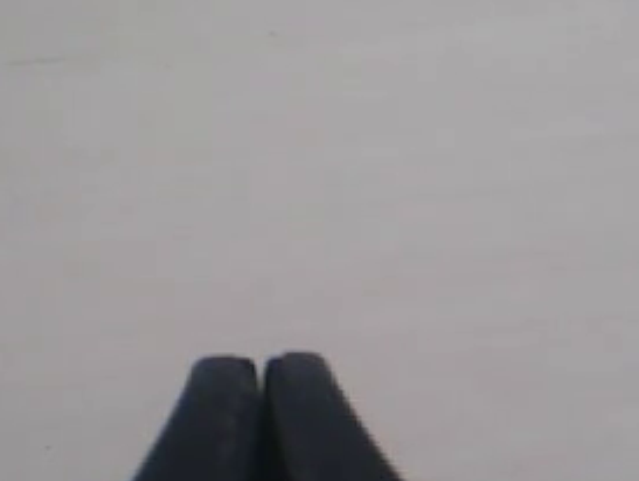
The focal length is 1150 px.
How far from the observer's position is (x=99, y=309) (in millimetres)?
404

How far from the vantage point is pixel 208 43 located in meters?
0.552

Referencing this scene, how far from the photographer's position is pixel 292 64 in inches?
20.95

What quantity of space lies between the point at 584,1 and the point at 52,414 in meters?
0.338

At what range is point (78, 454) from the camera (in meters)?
0.354

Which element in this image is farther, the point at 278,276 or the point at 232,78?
the point at 232,78

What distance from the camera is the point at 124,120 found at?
50.1 centimetres

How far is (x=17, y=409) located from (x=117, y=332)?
0.142 ft

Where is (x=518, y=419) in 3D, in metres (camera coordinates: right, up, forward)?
(0.060, -0.053, 0.359)

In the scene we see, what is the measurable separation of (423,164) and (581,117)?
0.241 feet

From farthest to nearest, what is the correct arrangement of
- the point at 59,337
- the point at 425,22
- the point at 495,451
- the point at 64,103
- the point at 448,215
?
the point at 425,22 > the point at 64,103 > the point at 448,215 > the point at 59,337 > the point at 495,451

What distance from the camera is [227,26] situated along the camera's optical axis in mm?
564

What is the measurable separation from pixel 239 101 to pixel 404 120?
75 mm

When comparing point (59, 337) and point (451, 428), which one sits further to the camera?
point (59, 337)

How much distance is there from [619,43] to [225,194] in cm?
20.5

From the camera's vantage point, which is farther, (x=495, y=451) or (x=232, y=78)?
(x=232, y=78)

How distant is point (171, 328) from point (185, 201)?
0.072 m

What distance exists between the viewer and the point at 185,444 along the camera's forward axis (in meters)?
0.098

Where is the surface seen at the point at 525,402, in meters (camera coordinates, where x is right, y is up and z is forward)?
(0.063, -0.049, 0.364)

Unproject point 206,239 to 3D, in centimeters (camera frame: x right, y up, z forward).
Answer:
(-4.2, 0.0, 43.2)

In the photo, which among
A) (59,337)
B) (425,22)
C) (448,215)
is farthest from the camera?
(425,22)

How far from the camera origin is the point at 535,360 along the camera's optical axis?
0.378 m

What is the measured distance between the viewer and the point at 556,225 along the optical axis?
0.431 meters
